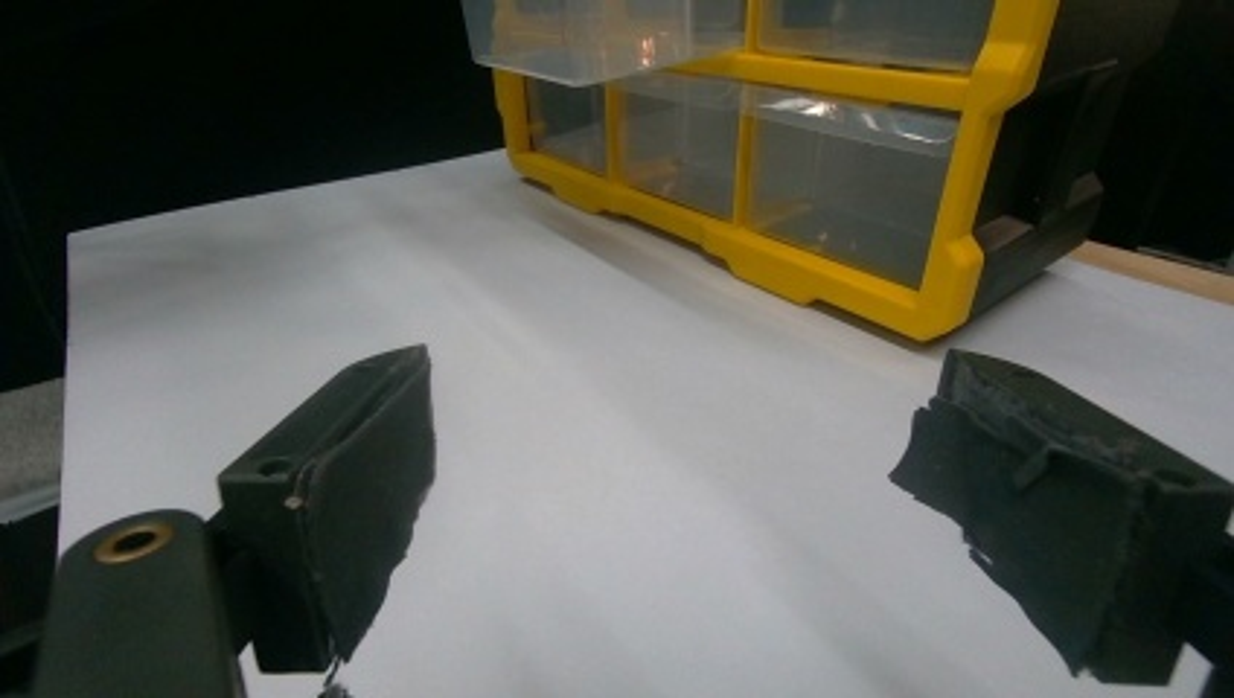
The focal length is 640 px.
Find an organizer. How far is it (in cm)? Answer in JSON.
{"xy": [862, 152], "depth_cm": 29.3}
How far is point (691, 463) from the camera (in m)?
0.240
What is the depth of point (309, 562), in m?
0.065
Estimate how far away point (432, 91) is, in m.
0.813
